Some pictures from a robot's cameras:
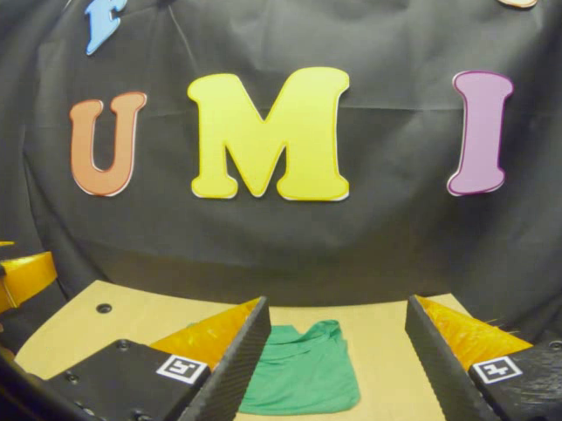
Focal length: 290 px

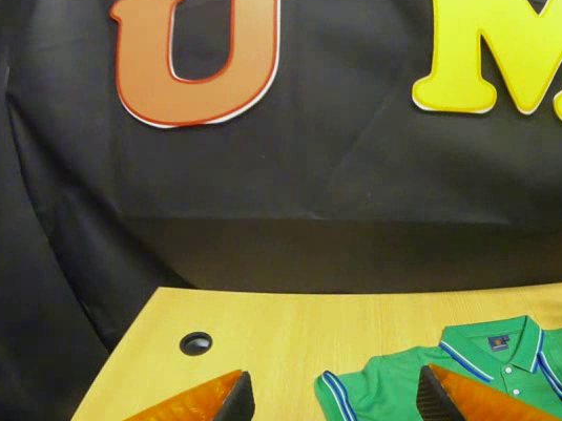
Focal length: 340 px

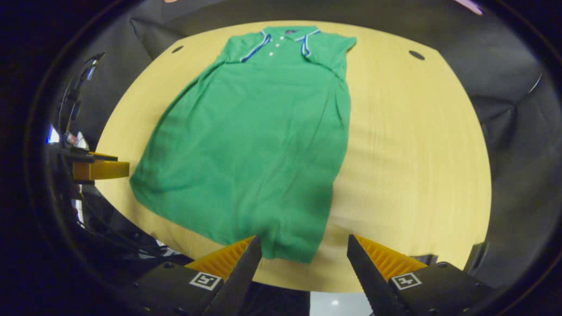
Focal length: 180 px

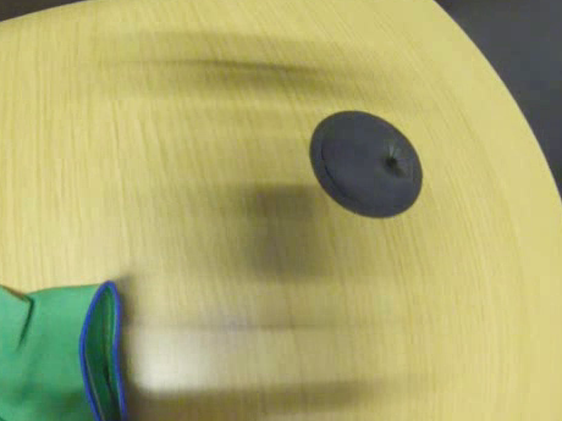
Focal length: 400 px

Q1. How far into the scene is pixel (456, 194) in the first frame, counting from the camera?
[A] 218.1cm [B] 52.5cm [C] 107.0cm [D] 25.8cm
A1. [B] 52.5cm

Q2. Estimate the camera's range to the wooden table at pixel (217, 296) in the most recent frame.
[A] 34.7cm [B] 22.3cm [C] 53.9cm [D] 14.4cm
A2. [D] 14.4cm

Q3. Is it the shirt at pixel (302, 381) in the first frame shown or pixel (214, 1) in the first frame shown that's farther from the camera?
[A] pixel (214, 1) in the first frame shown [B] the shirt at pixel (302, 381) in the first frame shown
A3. [A] pixel (214, 1) in the first frame shown

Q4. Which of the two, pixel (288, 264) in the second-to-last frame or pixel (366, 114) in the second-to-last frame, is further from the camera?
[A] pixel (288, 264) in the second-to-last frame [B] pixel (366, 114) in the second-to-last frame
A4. [B] pixel (366, 114) in the second-to-last frame

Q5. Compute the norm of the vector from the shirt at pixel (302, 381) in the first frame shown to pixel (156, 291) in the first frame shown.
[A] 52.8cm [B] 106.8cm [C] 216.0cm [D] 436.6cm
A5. [A] 52.8cm

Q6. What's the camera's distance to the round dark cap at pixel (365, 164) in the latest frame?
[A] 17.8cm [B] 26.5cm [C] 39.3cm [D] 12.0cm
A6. [A] 17.8cm

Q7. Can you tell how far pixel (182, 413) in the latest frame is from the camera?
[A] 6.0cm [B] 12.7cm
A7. [B] 12.7cm

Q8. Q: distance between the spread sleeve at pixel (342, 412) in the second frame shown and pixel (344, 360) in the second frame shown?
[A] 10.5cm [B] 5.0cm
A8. [A] 10.5cm

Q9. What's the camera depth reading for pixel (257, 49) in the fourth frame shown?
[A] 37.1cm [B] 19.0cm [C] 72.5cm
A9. [B] 19.0cm

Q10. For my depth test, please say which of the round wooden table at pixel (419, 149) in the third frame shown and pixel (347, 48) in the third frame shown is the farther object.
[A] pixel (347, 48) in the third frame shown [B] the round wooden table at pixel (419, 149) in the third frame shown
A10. [A] pixel (347, 48) in the third frame shown

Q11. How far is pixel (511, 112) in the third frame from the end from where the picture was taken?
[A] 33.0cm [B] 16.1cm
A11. [A] 33.0cm

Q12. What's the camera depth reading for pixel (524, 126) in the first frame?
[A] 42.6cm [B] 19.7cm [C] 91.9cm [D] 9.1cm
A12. [A] 42.6cm

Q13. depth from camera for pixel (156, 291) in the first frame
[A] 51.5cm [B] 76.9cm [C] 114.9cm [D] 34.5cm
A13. [B] 76.9cm

